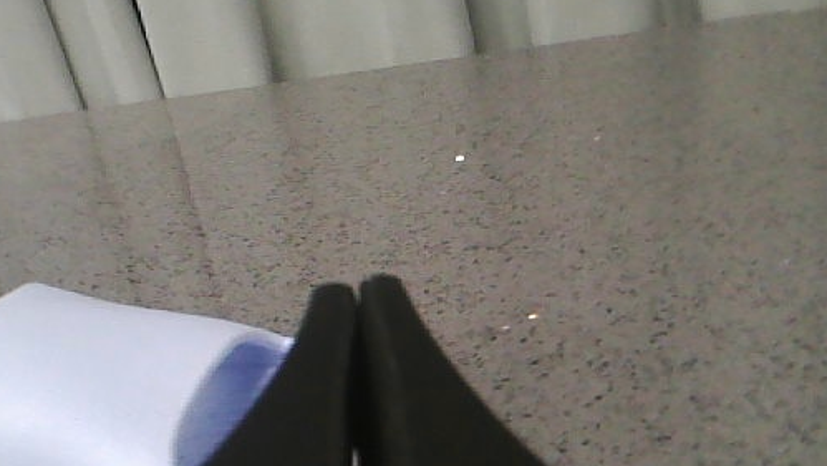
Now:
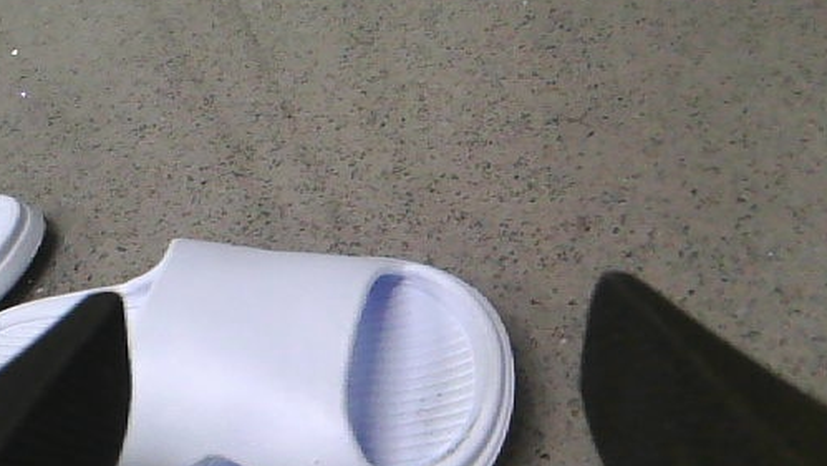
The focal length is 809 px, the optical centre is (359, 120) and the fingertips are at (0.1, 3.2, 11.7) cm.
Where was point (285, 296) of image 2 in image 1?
[136, 339]
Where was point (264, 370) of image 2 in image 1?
[89, 402]
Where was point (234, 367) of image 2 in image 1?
[54, 396]
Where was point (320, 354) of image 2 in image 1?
[159, 393]
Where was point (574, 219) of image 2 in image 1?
[480, 329]
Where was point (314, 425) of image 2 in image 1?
[132, 462]
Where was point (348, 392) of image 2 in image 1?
[182, 433]
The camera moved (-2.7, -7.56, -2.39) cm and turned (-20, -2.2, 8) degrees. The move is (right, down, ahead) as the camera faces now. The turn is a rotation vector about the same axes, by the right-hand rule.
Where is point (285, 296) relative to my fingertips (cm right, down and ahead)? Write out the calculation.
Same point in image 1: (136, 339)
Lens distortion: small
With the camera's turn undone = (136, 339) rotated by (20, 2.2, -8) degrees = (189, 77)
Shift in y = 77 - 296 = -219 px
Pixels from centre = 77 - 120 = -43 px
Depth = (focal length × move down - pixels from centre × move ahead) / shift = (809 × (-7.56) - (-43) × (-2.39)) / (-219) = (-6116.04 - 102.77) / (-219) = -6218.81 / (-219) = 28.4 cm
Right of the camera = (x - centre x) × depth / focal length = (285 - 359) × 28.4 / 809 = -2.6 cm
Down from the camera = (y - centre y) × depth / focal length = (296 - 120) × 28.4 / 809 = 6.2 cm
From the fingertips = (right, down, depth) - fingertips = (-2.6, 6.2, 28.4) - (0.1, 3.2, 11.7) = (-2.7, 3.0, 16.7) cm
If I closed now, would that point be between the fingertips? no
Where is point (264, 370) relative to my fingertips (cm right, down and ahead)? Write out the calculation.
Same point in image 1: (89, 402)
Lens distortion: small
With the camera's turn undone = (89, 402) rotated by (20, 2.2, -8) degrees = (158, 138)
Shift in y = 138 - 370 = -232 px
Pixels from centre = 138 - 120 = 18 px
Depth = (focal length × move down - pixels from centre × move ahead) / shift = (809 × (-7.56) - 18 × (-2.39)) / (-232) = (-6116.04 - (-43.02)) / (-232) = -6073.02 / (-232) = 26.2 cm
Right of the camera = (x - centre x) × depth / focal length = (264 - 359) × 26.2 / 809 = -3.1 cm
Down from the camera = (y - centre y) × depth / focal length = (370 - 120) × 26.2 / 809 = 8.1 cm
From the fingertips = (right, down, depth) - fingertips = (-3.1, 8.1, 26.2) - (0.1, 3.2, 11.7) = (-3.2, 4.9, 14.5) cm
If I closed now, would that point be between the fingertips? no
